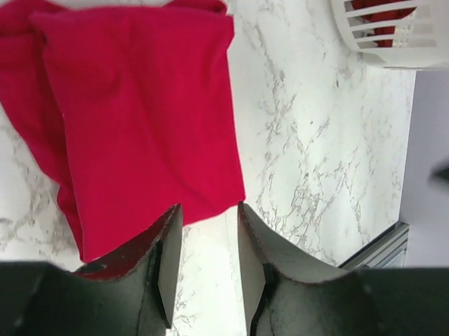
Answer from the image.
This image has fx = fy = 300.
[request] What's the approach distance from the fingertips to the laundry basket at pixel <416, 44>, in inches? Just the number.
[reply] 10.5
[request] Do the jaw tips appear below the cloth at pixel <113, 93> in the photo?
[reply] Yes.
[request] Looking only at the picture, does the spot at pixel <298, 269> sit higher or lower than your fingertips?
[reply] Lower.
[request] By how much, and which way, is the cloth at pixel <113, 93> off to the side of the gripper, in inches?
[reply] 3.0 to the left
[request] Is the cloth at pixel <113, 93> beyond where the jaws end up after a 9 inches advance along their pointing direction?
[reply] No.
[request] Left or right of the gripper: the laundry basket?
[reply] right
